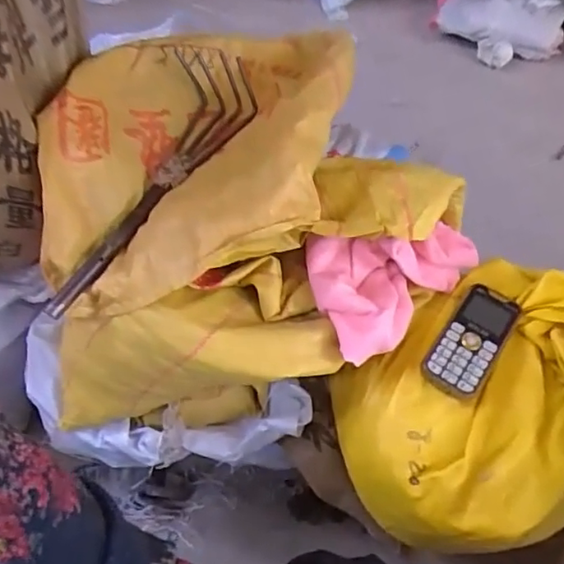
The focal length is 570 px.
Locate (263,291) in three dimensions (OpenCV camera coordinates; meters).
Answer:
(-0.018, 0.009, 0.565)

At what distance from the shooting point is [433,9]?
69.17 inches

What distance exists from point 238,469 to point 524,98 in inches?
54.37

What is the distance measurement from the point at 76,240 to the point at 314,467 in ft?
1.20

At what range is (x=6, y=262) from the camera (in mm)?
655

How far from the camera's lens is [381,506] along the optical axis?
0.57 metres

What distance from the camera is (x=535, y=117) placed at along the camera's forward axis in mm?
1669

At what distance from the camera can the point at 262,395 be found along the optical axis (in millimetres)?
647

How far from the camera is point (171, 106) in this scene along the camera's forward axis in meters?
0.63

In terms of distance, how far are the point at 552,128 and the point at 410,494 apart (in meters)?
1.47

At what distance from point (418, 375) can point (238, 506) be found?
0.49 m

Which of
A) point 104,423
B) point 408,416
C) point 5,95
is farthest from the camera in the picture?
point 104,423

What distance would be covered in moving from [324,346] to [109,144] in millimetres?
294

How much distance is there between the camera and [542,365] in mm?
589

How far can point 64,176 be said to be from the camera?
542 mm

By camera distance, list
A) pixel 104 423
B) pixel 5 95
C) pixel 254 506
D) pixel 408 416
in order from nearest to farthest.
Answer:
1. pixel 5 95
2. pixel 408 416
3. pixel 104 423
4. pixel 254 506

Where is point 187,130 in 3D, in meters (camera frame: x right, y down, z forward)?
(-0.105, -0.169, 0.636)

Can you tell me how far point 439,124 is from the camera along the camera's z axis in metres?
1.74

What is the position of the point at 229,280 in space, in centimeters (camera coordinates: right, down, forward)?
(-5.1, -0.1, 56.1)

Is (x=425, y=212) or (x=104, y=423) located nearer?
(x=425, y=212)

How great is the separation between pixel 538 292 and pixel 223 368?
33.9cm

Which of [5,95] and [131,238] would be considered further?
[131,238]
